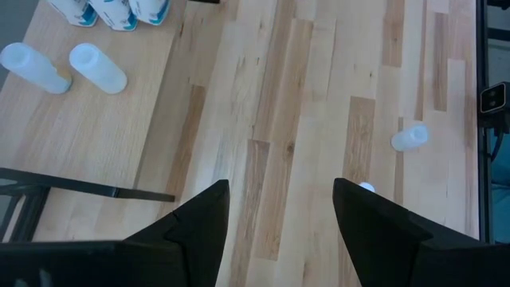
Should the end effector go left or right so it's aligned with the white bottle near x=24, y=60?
left
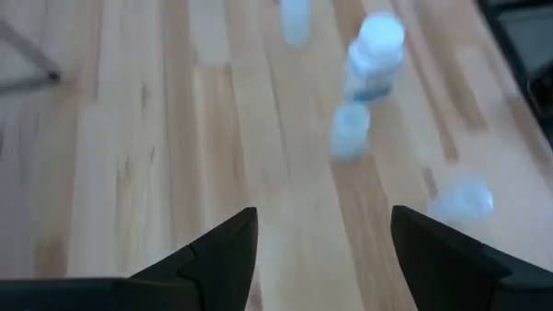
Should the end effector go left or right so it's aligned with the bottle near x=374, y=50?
right
